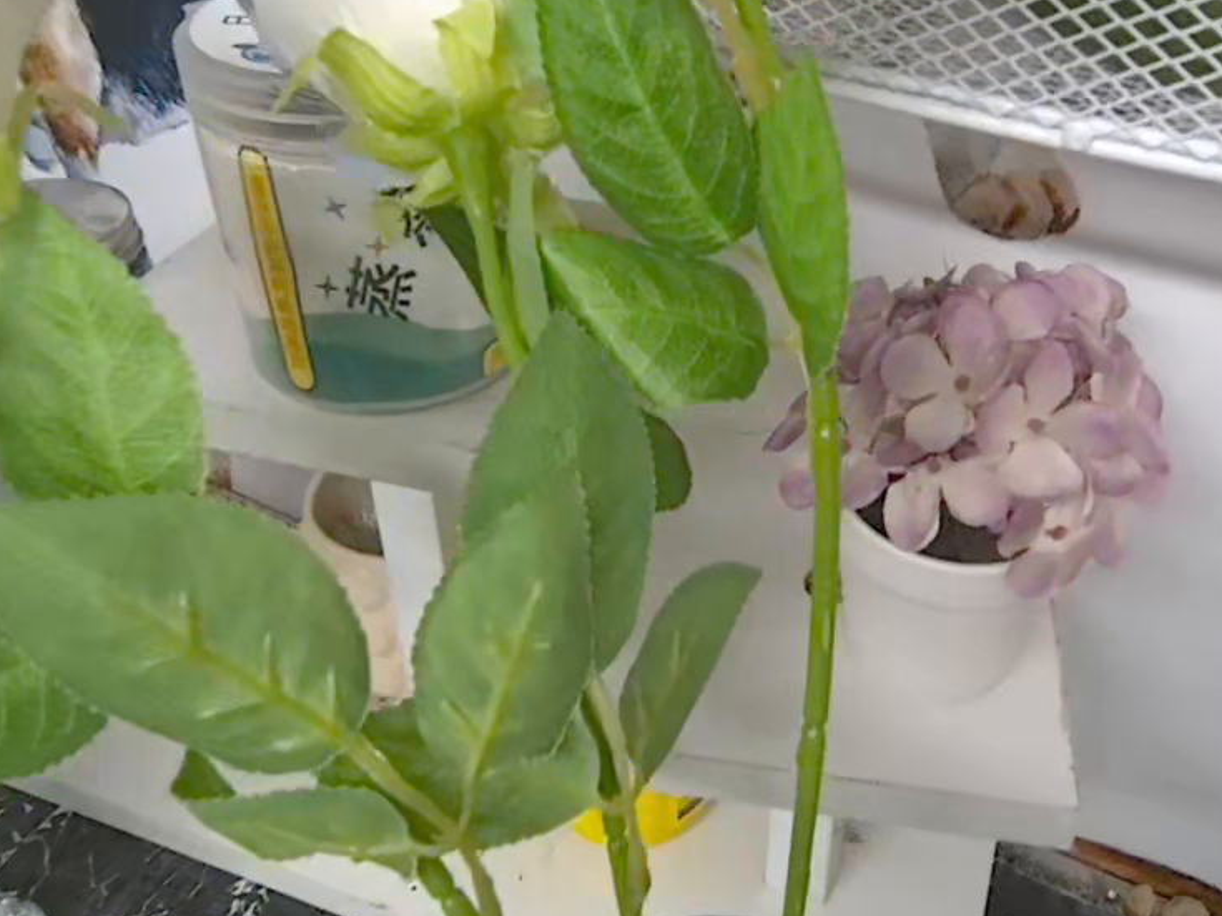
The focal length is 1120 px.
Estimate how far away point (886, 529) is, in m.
0.30
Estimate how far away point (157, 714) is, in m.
0.17
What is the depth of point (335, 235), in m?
0.28
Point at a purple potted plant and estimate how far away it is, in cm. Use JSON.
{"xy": [1005, 404], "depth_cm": 26.7}
